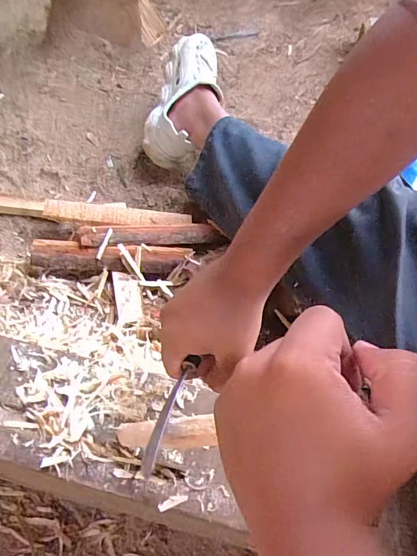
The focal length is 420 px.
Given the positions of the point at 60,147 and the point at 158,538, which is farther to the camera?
the point at 60,147

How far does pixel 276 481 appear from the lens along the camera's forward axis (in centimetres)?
19.3

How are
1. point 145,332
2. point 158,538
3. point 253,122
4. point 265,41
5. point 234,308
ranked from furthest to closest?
point 265,41 > point 253,122 > point 145,332 > point 158,538 > point 234,308

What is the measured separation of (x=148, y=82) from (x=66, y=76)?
0.183m

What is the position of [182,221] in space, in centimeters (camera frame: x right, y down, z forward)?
(-4.3, -9.3, 68.6)

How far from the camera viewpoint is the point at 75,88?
91.5 centimetres

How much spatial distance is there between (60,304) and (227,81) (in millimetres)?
646

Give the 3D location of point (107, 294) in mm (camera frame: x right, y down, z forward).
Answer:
(-151, 25, 625)

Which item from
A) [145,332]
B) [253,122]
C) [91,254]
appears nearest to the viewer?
[145,332]

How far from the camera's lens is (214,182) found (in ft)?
2.136

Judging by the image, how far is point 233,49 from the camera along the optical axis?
1.017 metres

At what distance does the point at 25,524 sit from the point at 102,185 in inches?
21.27

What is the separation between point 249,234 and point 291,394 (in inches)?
6.58

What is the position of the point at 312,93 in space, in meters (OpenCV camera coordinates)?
(0.229, -0.405, 0.914)

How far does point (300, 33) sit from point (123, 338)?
35.72 inches

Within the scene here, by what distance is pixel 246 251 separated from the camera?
33.3cm

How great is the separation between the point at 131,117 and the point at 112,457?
702mm

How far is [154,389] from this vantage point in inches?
16.85

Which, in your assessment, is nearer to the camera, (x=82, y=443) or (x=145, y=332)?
(x=82, y=443)

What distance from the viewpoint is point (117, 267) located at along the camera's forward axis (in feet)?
2.081

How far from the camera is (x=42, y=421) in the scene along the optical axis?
400 millimetres

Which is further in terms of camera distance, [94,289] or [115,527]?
[94,289]

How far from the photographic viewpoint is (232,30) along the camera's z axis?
1064 mm
